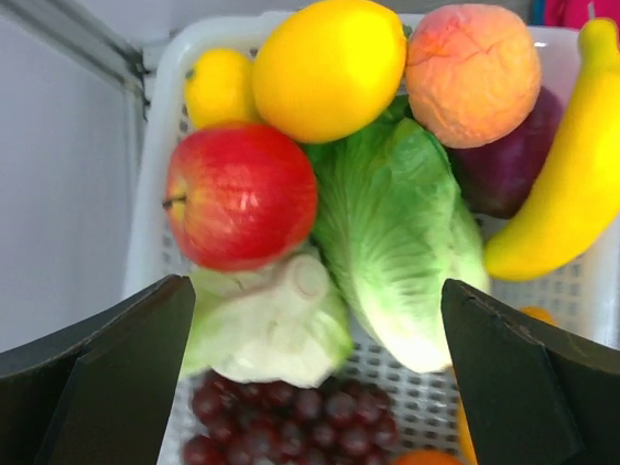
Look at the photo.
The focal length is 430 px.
In camera coordinates, point [89, 69] has a depth of 37 cm.
The Euclidean distance from point [89, 69] to point [10, 455] measures 38 cm.
The distance between the lens and point [298, 43] is 20 cm.
